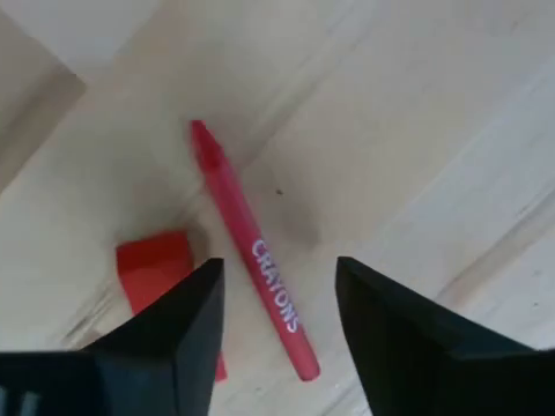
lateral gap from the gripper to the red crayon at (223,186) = Left 0.7 inches
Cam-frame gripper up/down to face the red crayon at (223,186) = Up
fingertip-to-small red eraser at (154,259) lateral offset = Left 1.4 inches
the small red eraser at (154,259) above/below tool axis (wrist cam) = Up 0.3 inches
